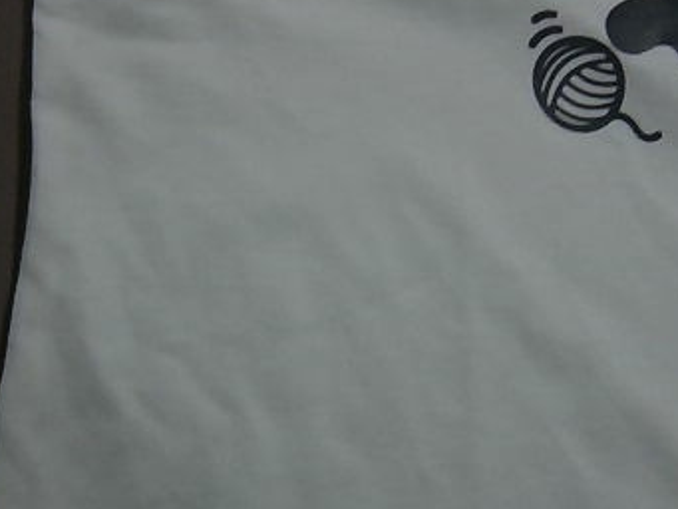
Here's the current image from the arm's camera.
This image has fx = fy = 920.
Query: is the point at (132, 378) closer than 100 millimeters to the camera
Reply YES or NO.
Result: NO.
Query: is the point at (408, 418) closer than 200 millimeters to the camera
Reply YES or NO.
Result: NO.
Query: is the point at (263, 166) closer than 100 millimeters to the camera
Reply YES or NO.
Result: NO.
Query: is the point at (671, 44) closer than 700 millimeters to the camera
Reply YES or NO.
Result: YES.
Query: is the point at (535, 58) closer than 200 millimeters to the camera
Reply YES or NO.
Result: NO.
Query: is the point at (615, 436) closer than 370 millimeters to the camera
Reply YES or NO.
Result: YES.
